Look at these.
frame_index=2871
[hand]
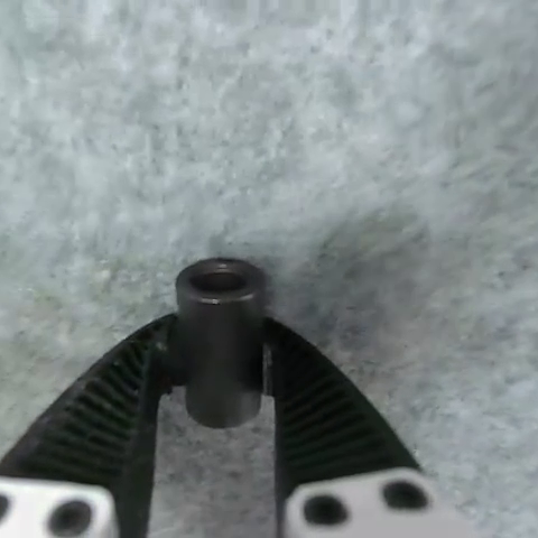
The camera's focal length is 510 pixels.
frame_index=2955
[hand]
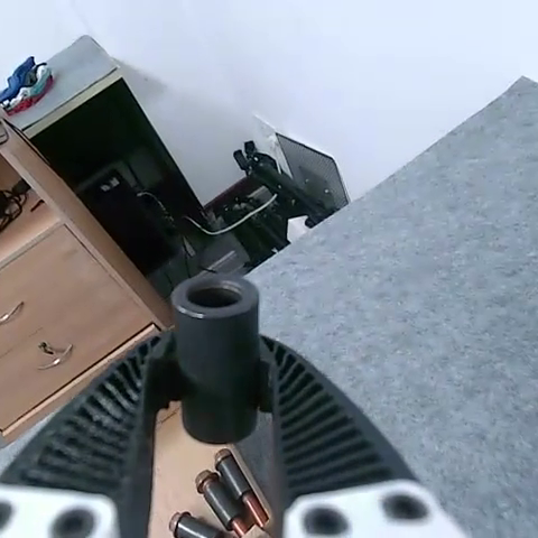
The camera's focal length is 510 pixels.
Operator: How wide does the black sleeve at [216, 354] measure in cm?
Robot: 1.9
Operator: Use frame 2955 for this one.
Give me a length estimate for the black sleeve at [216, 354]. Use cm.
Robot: 4.2
